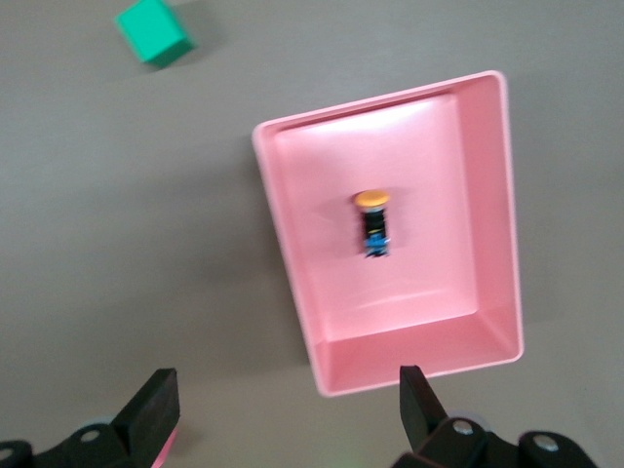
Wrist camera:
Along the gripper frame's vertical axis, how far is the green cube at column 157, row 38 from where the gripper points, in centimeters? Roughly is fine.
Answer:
up by 23 centimeters
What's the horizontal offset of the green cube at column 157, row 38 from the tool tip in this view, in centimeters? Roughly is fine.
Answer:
left by 15 centimeters
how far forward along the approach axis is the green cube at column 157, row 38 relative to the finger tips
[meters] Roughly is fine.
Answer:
approx. 0.25 meters
